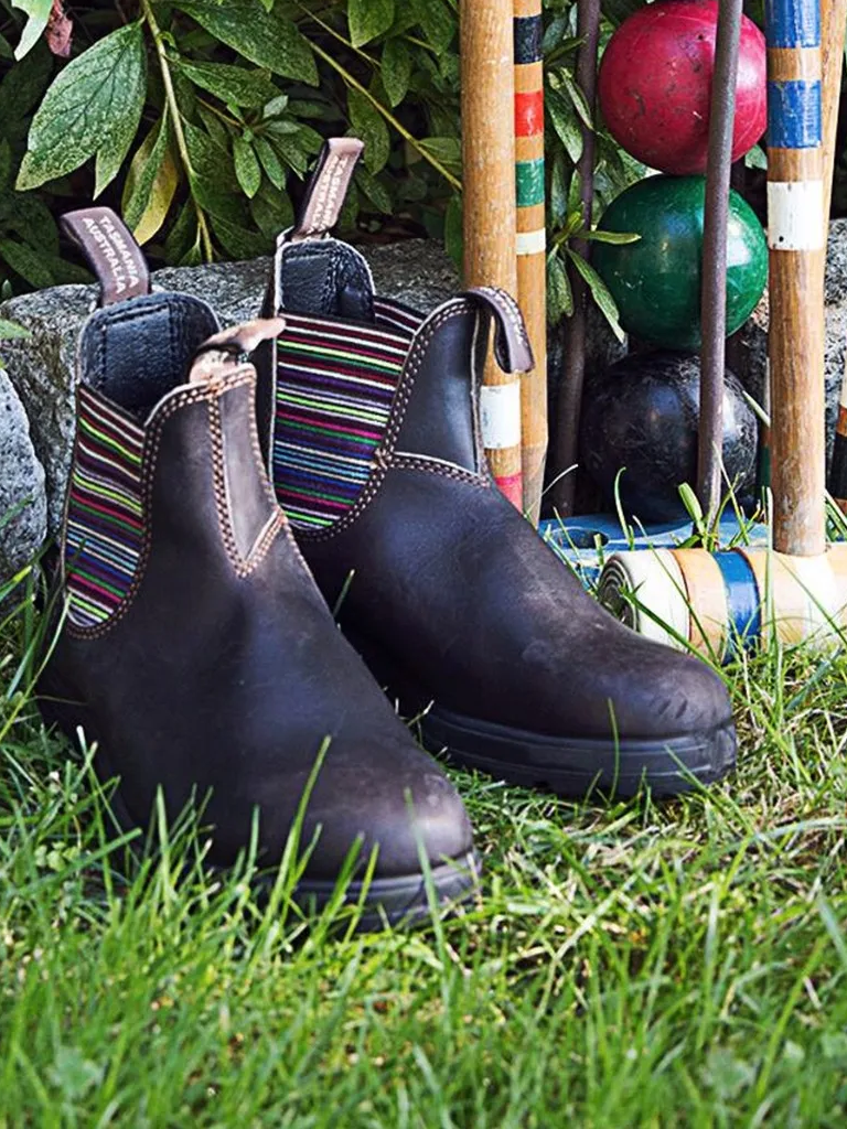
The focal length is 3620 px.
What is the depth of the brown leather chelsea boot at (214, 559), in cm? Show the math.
Opposite edges: (97, 208), (367, 924)
Physical size ≈ 31.0 cm
Size in pixels = √((367 - 97)² + (924 - 208)²) = 765 px
Depth = focal length · physical size / size in pixels = 3620 · 31.0 / 765 = 146.7 cm
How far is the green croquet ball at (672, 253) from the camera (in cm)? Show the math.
Opposite edges: (680, 176), (680, 352)
Physical size ≈ 8.4 cm
Size in pixels = 352 - 176 = 176 px
Depth = focal length · physical size / size in pixels = 3620 · 8.4 / 176 = 172.8 cm
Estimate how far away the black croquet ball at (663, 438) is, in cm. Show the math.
Opposite edges: (579, 438), (758, 438)
Physical size ≈ 8.6 cm
Size in pixels = 758 - 579 = 179 px
Depth = focal length · physical size / size in pixels = 3620 · 8.6 / 179 = 173.9 cm
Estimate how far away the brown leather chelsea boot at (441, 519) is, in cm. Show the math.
Opposite edges: (325, 145), (679, 794)
Physical size ≈ 31.5 cm
Size in pixels = √((679 - 325)² + (794 - 145)²) = 739 px
Depth = focal length · physical size / size in pixels = 3620 · 31.5 / 739 = 154.3 cm
